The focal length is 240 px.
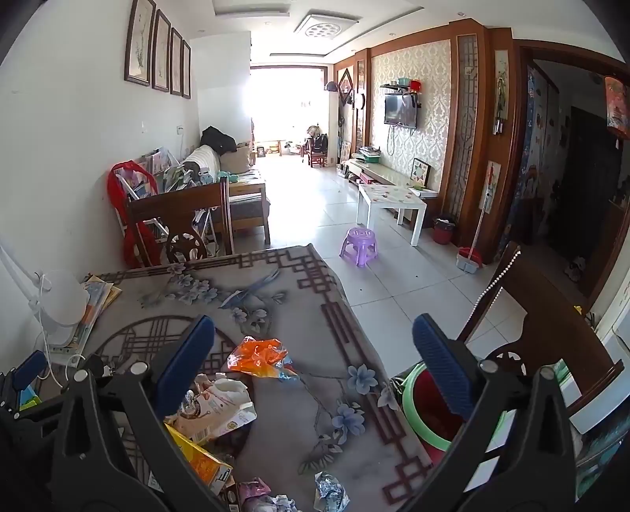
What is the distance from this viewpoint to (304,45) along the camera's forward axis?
308.7cm

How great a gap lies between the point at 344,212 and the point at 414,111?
5.148 feet

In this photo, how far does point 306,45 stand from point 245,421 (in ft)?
15.33

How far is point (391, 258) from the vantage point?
2052 millimetres

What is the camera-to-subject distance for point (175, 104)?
1871 millimetres

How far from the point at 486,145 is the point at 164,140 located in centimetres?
285.4

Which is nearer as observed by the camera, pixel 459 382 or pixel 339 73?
pixel 459 382

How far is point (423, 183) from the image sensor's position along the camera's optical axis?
2.65 m

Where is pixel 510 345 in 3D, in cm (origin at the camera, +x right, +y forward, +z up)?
(45.0, 38.1, -22.6)

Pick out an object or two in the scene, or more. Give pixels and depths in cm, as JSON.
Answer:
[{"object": "orange wrapper", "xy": [258, 357], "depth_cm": 38.1}]

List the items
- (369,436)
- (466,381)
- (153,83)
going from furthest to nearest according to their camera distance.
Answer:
(153,83) > (369,436) > (466,381)

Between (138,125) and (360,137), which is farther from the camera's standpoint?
(360,137)

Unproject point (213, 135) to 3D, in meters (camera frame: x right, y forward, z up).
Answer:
(-1.428, 3.030, 1.606)

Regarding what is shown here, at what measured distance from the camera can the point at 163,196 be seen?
74.0 cm

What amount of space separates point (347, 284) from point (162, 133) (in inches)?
76.92

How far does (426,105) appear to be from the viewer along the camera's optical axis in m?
2.27

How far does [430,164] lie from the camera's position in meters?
2.49

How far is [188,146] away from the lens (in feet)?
8.00
